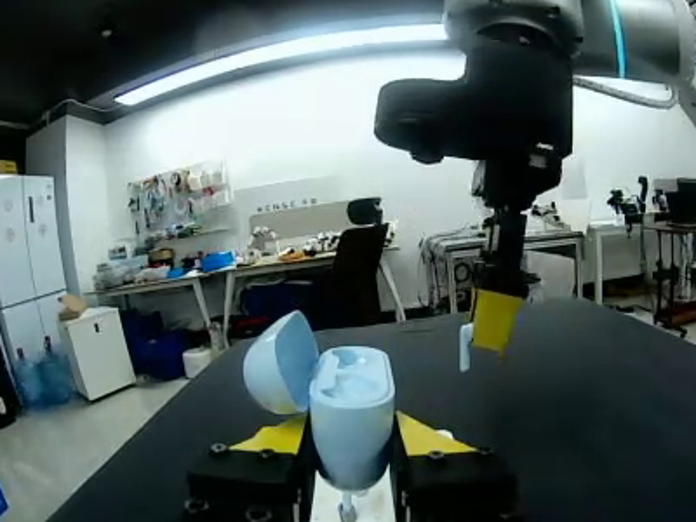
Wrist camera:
Give me the range from the camera to point (173, 138). Answer in m. Digits only.

3.17

Camera-to-point (333, 129) range, in m? Digits only.

3.05

Less than 4.2 m from the camera: is that where point (167, 4) is? Answer yes or no.

Yes

Kindly provide the distance between point (218, 305) and point (173, 138). Answer in m. Digits only.

1.71

Compare the depth of point (298, 108) and point (470, 126); which is closer to the camera?

point (470, 126)

What's the camera depth reading for point (218, 305), in m? Digits only.

2.98

Q: distance between point (298, 108) and point (470, 126), in m? Digits only.

3.20

